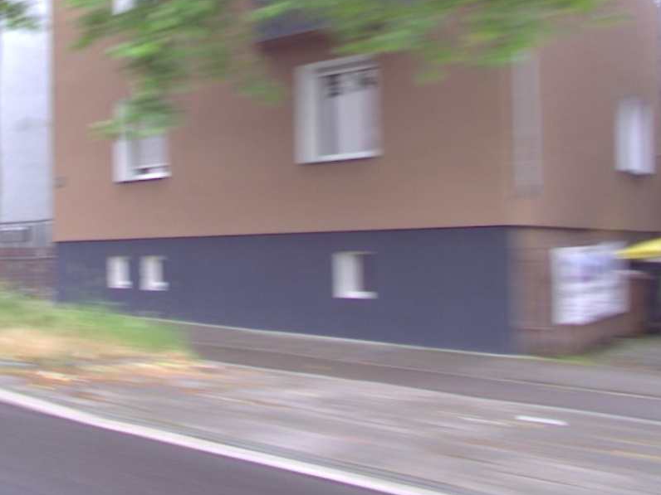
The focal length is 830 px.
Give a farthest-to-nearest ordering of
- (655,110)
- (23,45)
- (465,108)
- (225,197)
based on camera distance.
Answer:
(23,45) > (655,110) > (225,197) > (465,108)

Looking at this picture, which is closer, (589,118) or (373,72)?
(373,72)

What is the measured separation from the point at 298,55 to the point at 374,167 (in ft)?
7.25

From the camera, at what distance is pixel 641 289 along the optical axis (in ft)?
46.5

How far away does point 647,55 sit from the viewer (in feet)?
59.0

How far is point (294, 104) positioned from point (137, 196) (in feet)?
12.3

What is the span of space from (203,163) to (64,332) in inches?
246

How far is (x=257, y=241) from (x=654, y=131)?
30.8 feet

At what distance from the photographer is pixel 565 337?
11.4 metres

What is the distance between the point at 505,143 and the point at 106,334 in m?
5.83

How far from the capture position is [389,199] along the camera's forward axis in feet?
40.4

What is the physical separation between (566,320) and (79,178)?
9121mm

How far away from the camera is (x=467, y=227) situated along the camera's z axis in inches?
463

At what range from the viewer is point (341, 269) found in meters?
12.8

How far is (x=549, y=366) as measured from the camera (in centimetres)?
1097

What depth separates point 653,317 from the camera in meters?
14.8

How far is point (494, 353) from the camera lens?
456 inches

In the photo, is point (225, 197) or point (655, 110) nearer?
point (225, 197)

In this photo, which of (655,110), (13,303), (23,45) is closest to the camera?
(13,303)

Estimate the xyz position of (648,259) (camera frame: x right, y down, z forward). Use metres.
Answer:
(5.20, 0.16, 15.00)

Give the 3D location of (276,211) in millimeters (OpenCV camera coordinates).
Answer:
(-897, -559, 13341)

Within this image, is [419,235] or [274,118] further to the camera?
[274,118]

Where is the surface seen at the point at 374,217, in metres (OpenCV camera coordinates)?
(0.61, -0.43, 12.42)
